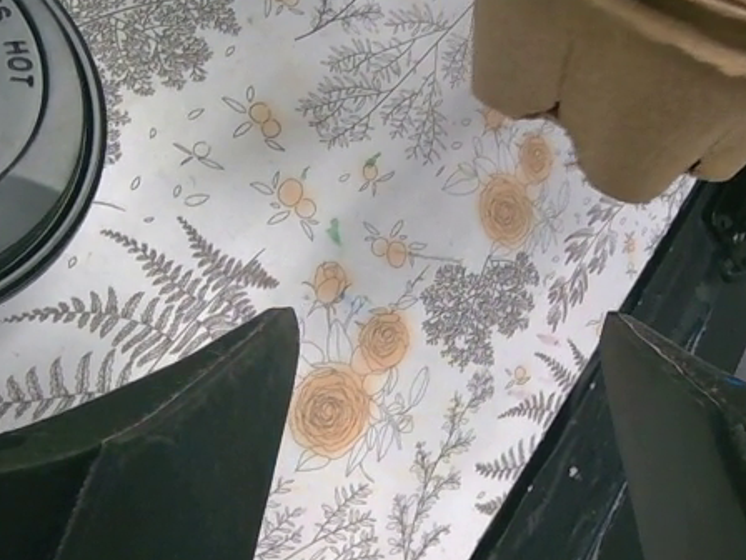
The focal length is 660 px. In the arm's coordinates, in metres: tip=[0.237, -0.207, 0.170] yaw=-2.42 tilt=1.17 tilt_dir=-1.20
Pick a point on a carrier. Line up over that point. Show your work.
Carrier: pixel (683, 42)
Spot straight below the gripper: (223, 339)
Gap right in the image ≈ 0.005 m
Gap up in the image ≈ 0.048 m
Image right, in the arm's axes = (cos(yaw), sin(yaw)) = (cos(-2.42), sin(-2.42)) = (-0.751, -0.661)
Image up, in the arm's axes = (-sin(yaw), cos(yaw)) = (0.661, -0.751)
Move = gap right × image right + gap up × image up = 0.005 × (-0.751, -0.661) + 0.048 × (0.661, -0.751) = (0.028, -0.039) m
New position = tip + move = (0.237, -0.207) + (0.028, -0.039) = (0.265, -0.246) m
Distance to move = √(0.028² + (-0.039)²) = 0.048 m
Lined up to begin with (within 0.02 m)? 0.048 ≥ 0.02, so no
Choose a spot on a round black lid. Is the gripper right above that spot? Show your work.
Round black lid: pixel (4, 142)
Spot straight below the gripper: (223, 339)
Gap right in the image ≈ -0.087 m
Gap up in the image ≈ 0.035 m
Image right, in the arm's axes = (cos(yaw), sin(yaw)) = (cos(-2.42), sin(-2.42)) = (-0.751, -0.661)
Image up, in the arm's axes = (-sin(yaw), cos(yaw)) = (0.661, -0.751)
Move = gap right × image right + gap up × image up = -0.087 × (-0.751, -0.661) + 0.035 × (0.661, -0.751) = (0.088, 0.031) m
New position = tip + move = (0.237, -0.207) + (0.088, 0.031) = (0.325, -0.176) m
Distance to move = √(0.088² + 0.031²) = 0.093 m
Lined up (within 0.02 m)? 0.093 ≥ 0.02, so no
